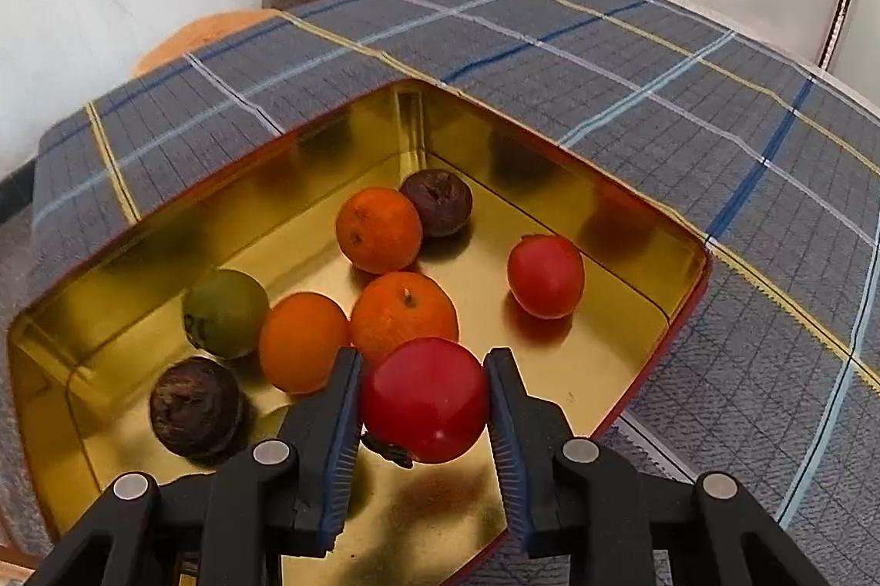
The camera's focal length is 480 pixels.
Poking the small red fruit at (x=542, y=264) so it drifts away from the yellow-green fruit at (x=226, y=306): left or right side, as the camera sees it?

left

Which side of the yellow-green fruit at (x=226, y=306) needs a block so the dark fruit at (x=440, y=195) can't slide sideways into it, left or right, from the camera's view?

right

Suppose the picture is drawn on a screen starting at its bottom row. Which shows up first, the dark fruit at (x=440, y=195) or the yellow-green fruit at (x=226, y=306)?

the yellow-green fruit

